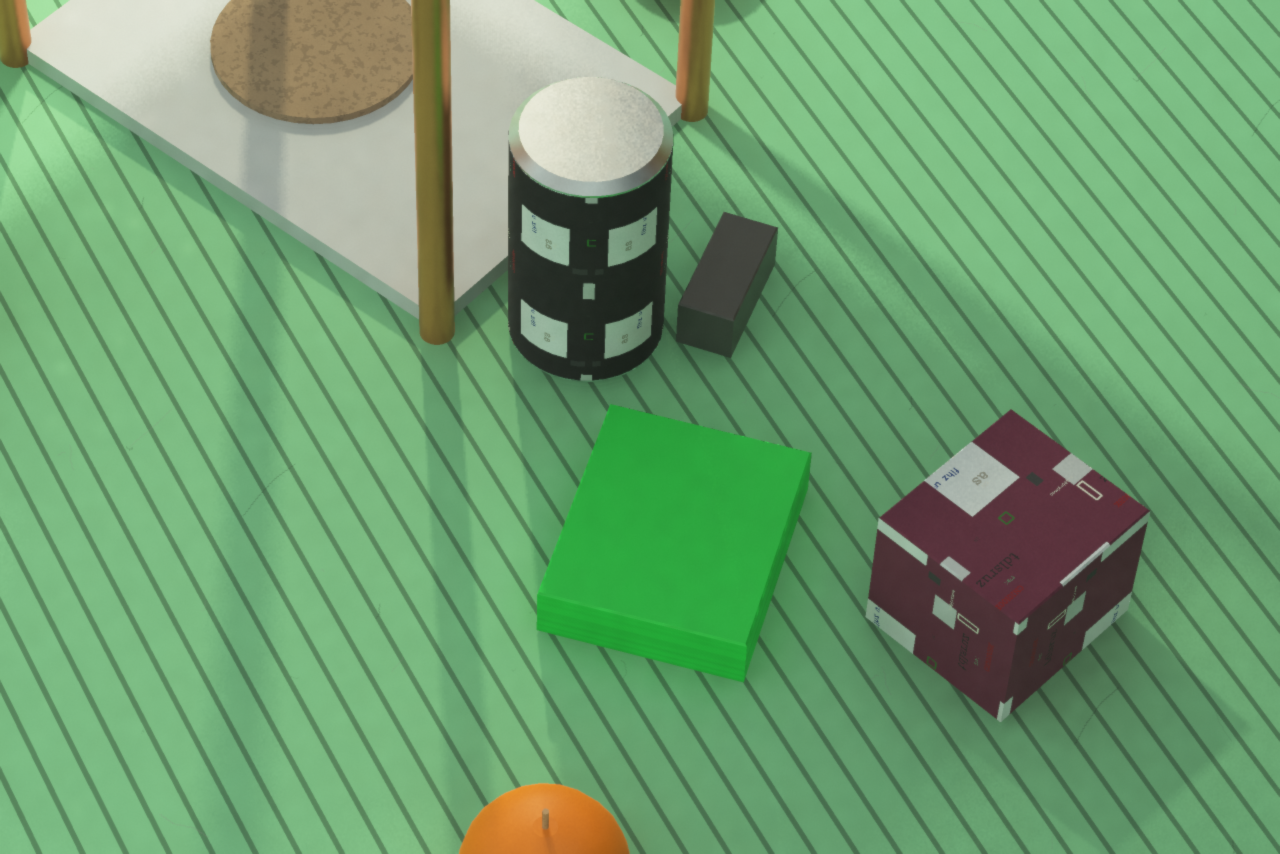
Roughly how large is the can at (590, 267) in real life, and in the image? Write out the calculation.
Actual span ≈ 13.2 cm
Endpoints: (590, 77), (590, 381)
Span in pixels = 381 - 77 = 304 px
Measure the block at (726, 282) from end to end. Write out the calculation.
Actual span ≈ 6.2 cm
Endpoints: (696, 347), (756, 221)
Span in pixels = sqrt((756 - 696)^2 + (347 - 221)^2) = 140 px
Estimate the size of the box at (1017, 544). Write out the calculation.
Actual span ≈ 10.1 cm
Endpoints: (925, 663), (1082, 461)
Span in pixels = sqrt((1082 - 925)^2 + (663 - 461)^2) = 256 px
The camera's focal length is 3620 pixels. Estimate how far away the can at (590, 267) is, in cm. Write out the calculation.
Depth = focal length * actual span / span in pixels = 3620 * 13.2 / 304 = 157.2 cm
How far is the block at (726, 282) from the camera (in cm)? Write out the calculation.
Depth = focal length * actual span / span in pixels = 3620 * 6.2 / 140 = 160.3 cm
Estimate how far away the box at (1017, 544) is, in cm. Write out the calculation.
Depth = focal length * actual span / span in pixels = 3620 * 10.1 / 256 = 142.8 cm
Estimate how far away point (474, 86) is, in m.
1.61
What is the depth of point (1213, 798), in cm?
139.5
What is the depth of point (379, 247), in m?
1.55
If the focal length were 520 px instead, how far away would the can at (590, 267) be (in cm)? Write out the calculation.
Depth = focal length * actual span / span in pixels = 520 * 13.2 / 304 = 22.6 cm
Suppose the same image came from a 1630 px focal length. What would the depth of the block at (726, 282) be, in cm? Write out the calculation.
Depth = focal length * actual span / span in pixels = 1630 * 6.2 / 140 = 72.2 cm
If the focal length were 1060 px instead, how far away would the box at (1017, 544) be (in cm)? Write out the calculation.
Depth = focal length * actual span / span in pixels = 1060 * 10.1 / 256 = 41.8 cm
